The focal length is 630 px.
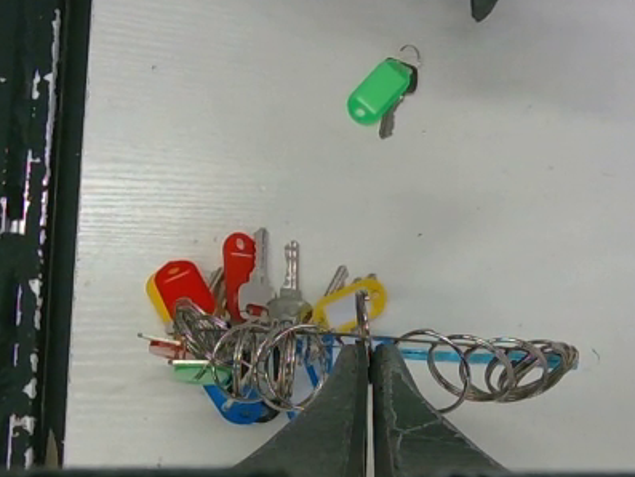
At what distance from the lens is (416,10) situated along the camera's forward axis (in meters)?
0.401

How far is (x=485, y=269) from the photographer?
372 mm

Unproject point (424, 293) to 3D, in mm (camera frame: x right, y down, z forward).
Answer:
(63, 32, 361)

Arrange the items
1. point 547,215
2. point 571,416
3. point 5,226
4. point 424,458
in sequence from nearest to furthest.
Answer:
point 424,458
point 5,226
point 571,416
point 547,215

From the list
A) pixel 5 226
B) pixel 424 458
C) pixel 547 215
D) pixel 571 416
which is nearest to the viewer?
pixel 424 458

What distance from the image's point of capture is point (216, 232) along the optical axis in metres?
0.344

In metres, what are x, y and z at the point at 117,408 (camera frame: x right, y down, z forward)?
(-0.098, 0.085, 0.313)

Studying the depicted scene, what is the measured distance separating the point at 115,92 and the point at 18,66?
47 millimetres

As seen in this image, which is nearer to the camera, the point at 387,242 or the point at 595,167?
the point at 387,242

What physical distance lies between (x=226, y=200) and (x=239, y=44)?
93 mm

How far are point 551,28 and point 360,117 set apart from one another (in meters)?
0.159

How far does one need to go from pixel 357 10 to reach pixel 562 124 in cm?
15.2

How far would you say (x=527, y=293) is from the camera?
375 millimetres

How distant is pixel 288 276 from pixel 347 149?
0.084 metres

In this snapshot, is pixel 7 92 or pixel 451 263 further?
pixel 451 263

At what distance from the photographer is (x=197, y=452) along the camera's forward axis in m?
0.316

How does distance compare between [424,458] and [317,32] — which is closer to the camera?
[424,458]

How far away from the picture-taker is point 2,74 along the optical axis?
337mm

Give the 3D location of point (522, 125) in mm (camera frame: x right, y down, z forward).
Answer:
(133, -73, 400)

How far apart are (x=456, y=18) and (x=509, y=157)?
97 millimetres

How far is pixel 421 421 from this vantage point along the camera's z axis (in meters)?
0.093

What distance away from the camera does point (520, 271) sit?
0.377 metres

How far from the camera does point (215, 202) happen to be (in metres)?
0.347
